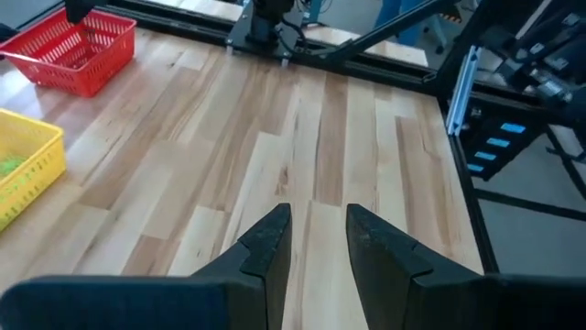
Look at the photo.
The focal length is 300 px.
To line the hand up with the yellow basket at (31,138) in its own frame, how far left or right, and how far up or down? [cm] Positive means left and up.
(31.0, -2.8)
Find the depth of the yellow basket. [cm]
33.3
